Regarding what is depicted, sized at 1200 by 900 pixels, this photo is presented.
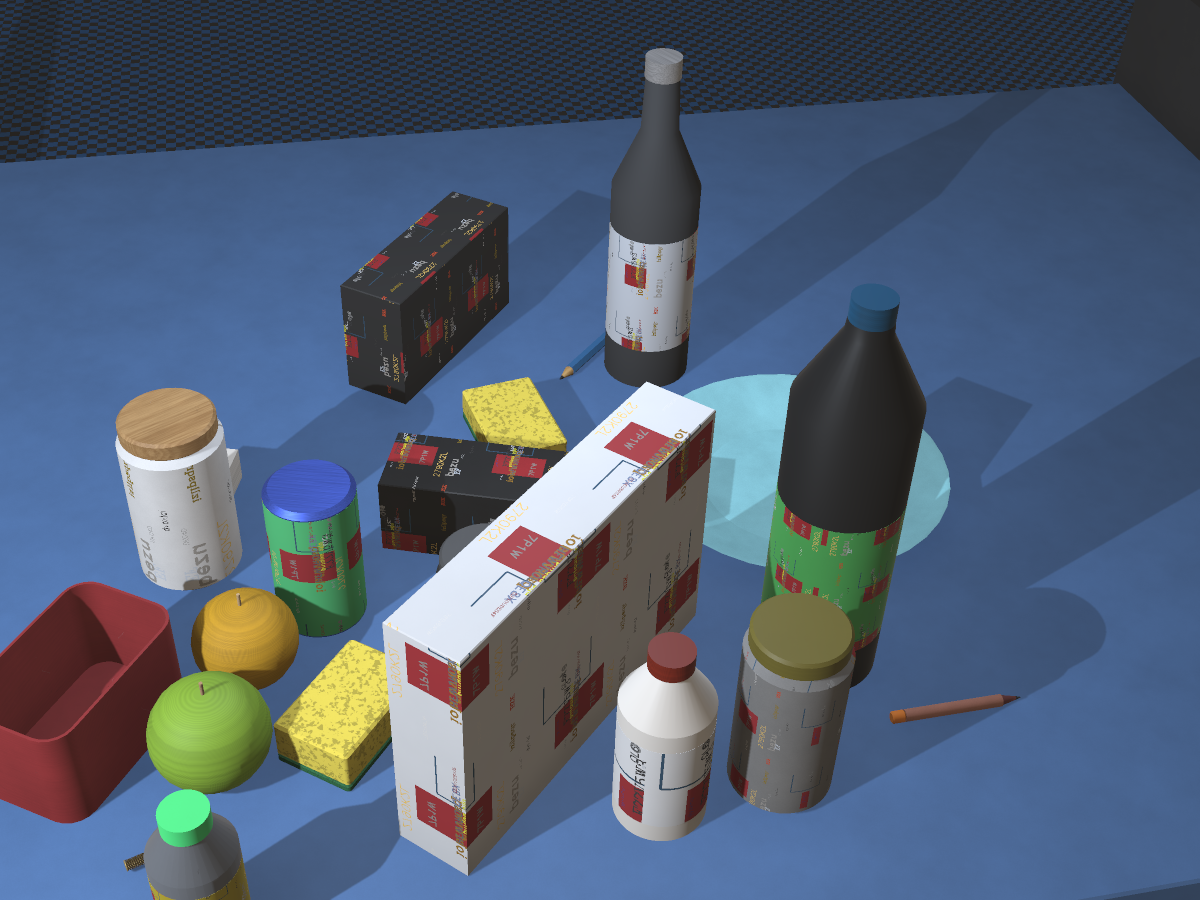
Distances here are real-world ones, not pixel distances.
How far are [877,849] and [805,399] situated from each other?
0.298 meters

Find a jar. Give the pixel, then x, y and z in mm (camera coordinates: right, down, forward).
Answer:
(790, 702), at (117, 155, 943)

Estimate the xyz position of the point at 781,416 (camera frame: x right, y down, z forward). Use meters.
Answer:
(0.159, -0.029, 1.339)

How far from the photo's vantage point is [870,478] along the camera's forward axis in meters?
0.974

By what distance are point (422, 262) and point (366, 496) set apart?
219mm

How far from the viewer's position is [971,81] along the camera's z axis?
3345 millimetres

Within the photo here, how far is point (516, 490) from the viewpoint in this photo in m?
1.162

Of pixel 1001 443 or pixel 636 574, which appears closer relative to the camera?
pixel 636 574

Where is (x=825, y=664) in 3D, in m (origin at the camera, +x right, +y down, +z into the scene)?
(0.137, 0.130, 0.928)

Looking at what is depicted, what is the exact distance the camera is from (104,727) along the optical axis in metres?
0.984

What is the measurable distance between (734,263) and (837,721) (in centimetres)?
67.9

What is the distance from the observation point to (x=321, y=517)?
3.456 feet

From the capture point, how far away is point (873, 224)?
5.297ft

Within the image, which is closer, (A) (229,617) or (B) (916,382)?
(B) (916,382)

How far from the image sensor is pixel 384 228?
157.7 centimetres

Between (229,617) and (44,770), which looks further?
(229,617)

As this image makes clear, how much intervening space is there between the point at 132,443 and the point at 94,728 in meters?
0.207

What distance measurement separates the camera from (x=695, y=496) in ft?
3.486
